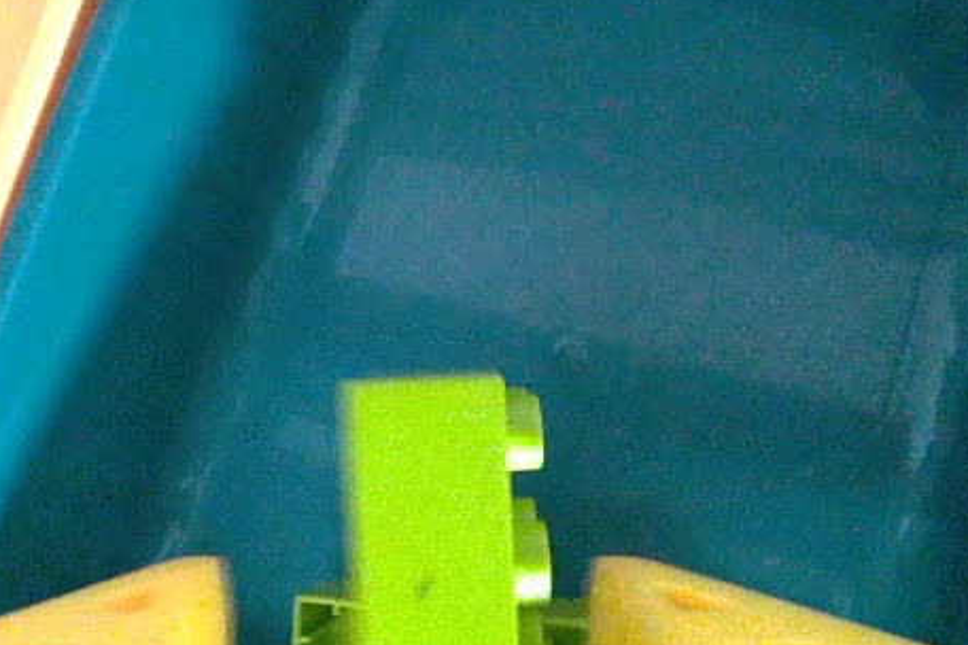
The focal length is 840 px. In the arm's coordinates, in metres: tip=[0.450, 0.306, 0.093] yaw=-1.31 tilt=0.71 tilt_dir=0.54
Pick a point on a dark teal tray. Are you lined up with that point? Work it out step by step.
Dark teal tray: at (680, 192)
Going straight down, the gripper lands at: (409, 600)
Error right in the picture ≈ 0.040 m
Error up in the picture ≈ 0.070 m
Picture right, in the arm's axes = (cos(yaw), sin(yaw)) = (cos(-1.31), sin(-1.31)) = (0.258, -0.966)
Picture up, in the arm's axes = (-sin(yaw), cos(yaw)) = (0.966, 0.258)
Move = error right * picture right + error up * picture up = 0.040 * (0.258, -0.966) + 0.070 * (0.966, 0.258) = (0.078, -0.021) m
Goal = tip + move = (0.450, 0.306) + (0.078, -0.021) = (0.528, 0.285) m
Distance to move = sqrt(0.078^2 + (-0.021)^2) = 0.081 m
Lined up (within 0.02 m)? 0.081 >= 0.02, so no
